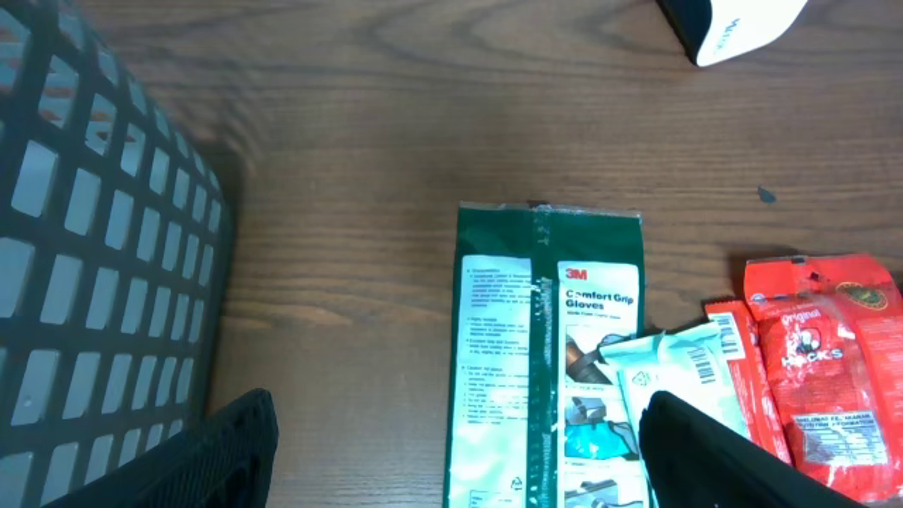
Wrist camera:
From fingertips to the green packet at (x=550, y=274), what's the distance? 24.9 cm
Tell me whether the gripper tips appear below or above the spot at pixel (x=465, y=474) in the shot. above
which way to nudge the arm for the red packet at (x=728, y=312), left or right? right
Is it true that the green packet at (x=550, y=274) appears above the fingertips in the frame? yep
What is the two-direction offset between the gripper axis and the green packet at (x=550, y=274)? right 7.0 cm; down 8.8 cm
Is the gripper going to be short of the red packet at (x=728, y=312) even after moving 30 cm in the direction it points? nope
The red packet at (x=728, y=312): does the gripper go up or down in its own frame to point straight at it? down
